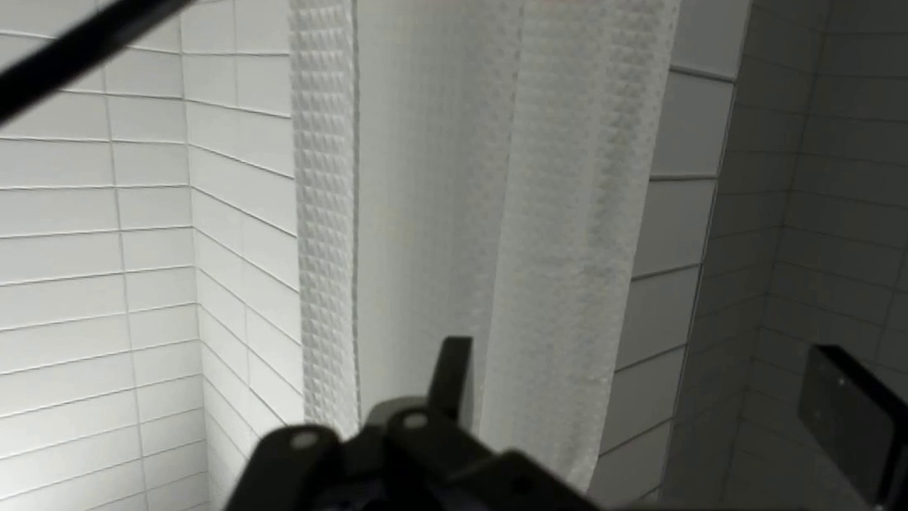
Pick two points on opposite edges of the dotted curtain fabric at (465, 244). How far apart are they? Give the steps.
True size ≈ 20.1 cm
Opposite edges: (300, 244), (635, 244)
Size in pixels = 635 - 300 = 335 px
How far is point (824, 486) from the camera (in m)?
1.246
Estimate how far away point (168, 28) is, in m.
1.011
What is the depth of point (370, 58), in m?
0.290
